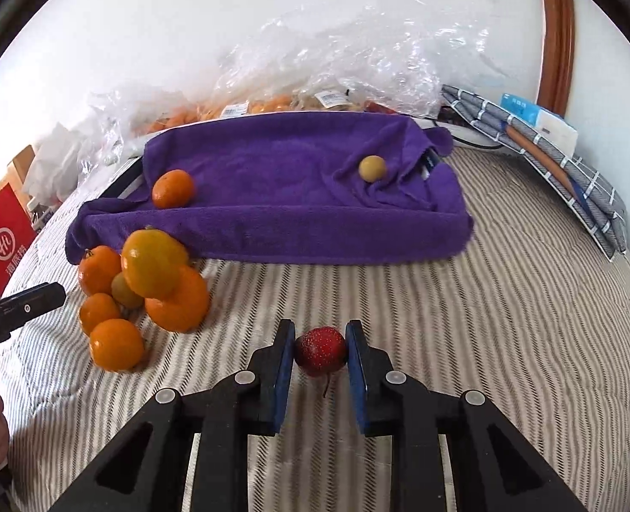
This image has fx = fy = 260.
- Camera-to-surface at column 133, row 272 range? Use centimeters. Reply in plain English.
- The surface at column 133, row 272 has a depth from the camera of 10.3 centimetres.
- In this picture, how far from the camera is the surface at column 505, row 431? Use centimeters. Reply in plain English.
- Relative to the camera, the surface at column 505, row 431 sits at a depth of 4.3 centimetres.
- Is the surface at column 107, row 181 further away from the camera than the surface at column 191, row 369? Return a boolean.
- true
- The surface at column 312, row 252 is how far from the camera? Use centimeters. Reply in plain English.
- From the viewpoint of this photo, the surface at column 312, row 252 is 16.3 centimetres away.
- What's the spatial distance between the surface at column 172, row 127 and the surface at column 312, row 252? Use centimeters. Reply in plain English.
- distance from the surface at column 172, row 127 to the surface at column 312, row 252 is roughly 39.3 centimetres
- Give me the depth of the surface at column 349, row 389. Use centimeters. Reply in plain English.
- The distance between the lens and the surface at column 349, row 389 is 11.4 centimetres.
